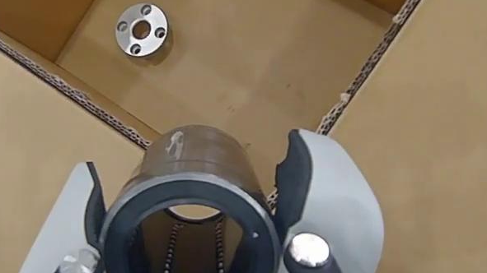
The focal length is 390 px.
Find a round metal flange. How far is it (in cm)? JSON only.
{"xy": [140, 32], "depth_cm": 40.8}
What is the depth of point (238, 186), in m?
0.097
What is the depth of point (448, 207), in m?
0.167
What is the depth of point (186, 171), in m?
0.097
